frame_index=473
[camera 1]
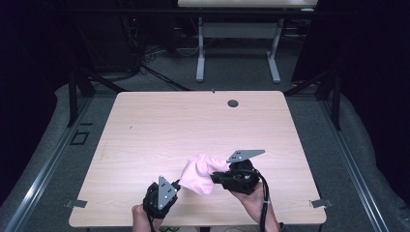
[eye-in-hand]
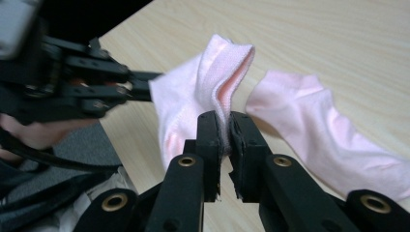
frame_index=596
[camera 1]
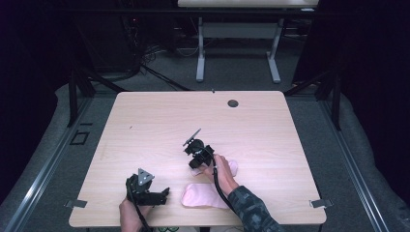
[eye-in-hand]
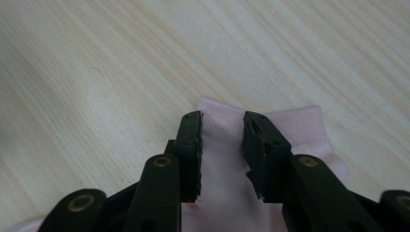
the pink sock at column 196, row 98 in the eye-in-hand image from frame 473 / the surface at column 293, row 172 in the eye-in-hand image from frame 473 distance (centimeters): 10
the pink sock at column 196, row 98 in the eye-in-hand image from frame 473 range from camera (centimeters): 16
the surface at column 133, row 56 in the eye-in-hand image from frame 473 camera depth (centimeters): 39
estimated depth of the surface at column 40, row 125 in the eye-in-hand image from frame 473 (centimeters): 17
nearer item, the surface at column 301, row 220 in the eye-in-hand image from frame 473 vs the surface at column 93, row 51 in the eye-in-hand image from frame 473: surface at column 301, row 220 in the eye-in-hand image from frame 473
